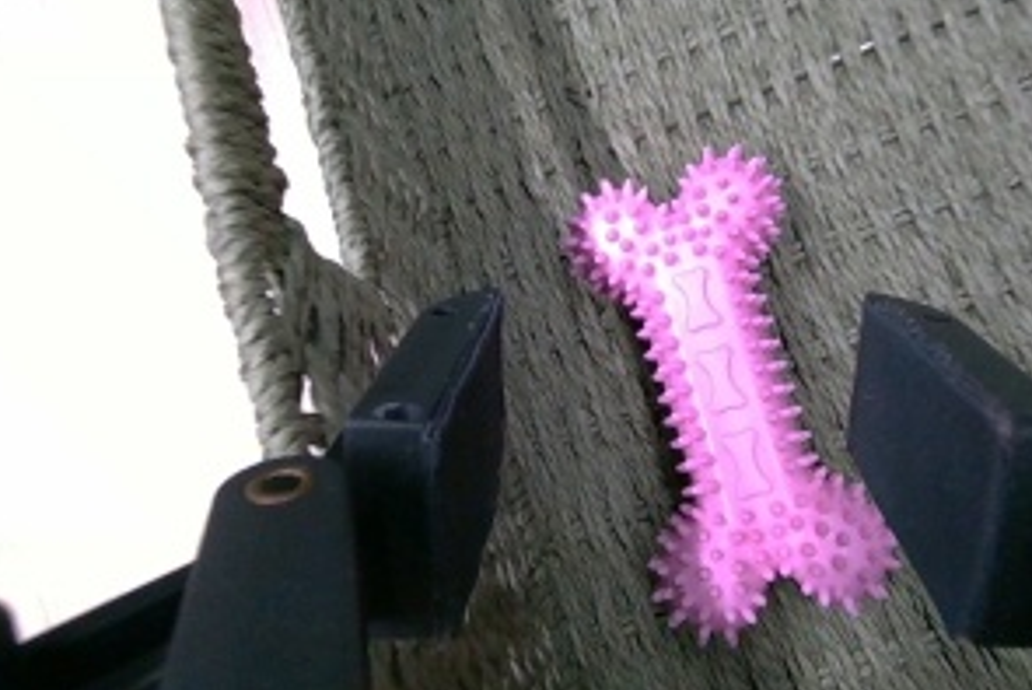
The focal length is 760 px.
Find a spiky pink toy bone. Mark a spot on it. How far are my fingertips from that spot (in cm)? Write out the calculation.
Where the fingertips would meet: at (664, 334), depth ~ 11.2 cm
Spiky pink toy bone: at (722, 397), depth ~ 18.0 cm
Ahead = object depth - fingertip depth = 18.0 - 11.2 = 6.8 cm
Right of the fingertips ~ 1.9 cm
Down from the fingertips ~ 1.9 cm
Distance = sqrt(ahead**2 + right**2 + down**2) = sqrt(6.8**2 + 1.9**2 + 1.9**2) = 7.3 cm
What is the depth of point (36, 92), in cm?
27.2
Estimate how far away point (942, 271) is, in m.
0.207
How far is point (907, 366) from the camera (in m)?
0.090
